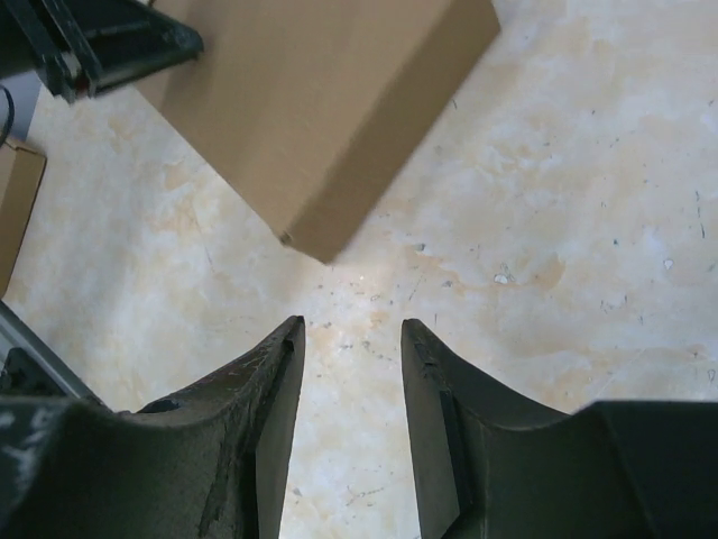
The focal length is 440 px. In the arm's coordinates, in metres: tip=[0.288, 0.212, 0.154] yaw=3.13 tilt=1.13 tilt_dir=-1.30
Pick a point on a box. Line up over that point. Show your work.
Box: pixel (310, 98)
Where the gripper would land: (463, 342)
Gap right in the image ≈ -0.070 m
Gap up in the image ≈ 0.146 m
Image right, in the arm's axes = (cos(yaw), sin(yaw)) = (cos(3.13), sin(3.13)) = (-1.000, 0.012)
Image up, in the arm's axes = (-sin(yaw), cos(yaw)) = (-0.012, -1.000)
Move = gap right × image right + gap up × image up = -0.070 × (-1.000, 0.012) + 0.146 × (-0.012, -1.000) = (0.068, -0.147) m
Target = tip + move = (0.288, 0.212) + (0.068, -0.147) = (0.356, 0.065) m
Distance to move = √(0.068² + (-0.147)²) = 0.162 m
Lined up to begin with (within 0.02 m)? 0.162 ≥ 0.02, so no
